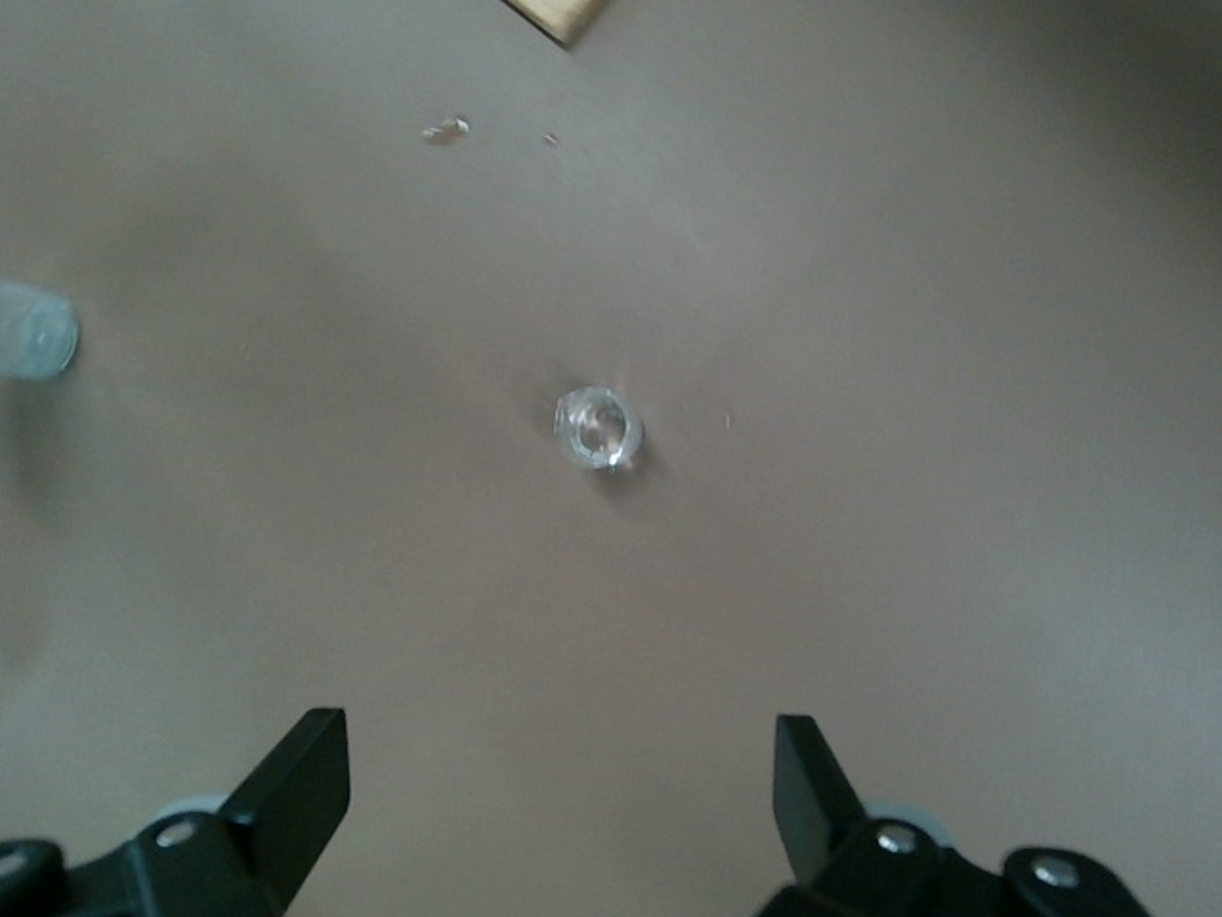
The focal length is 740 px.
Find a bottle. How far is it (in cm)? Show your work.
Location: (41, 329)
Endpoints: (39, 289), (39, 379)
Apparent size = 379 − 289 = 90 px
Actual size ≈ 7.2 cm
Depth = focal length × actual size ÷ apparent size = 740 × 7.2 ÷ 90 = 59.2 cm
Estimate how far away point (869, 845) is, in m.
0.104
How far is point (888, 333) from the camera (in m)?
0.478
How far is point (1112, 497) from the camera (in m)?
0.450
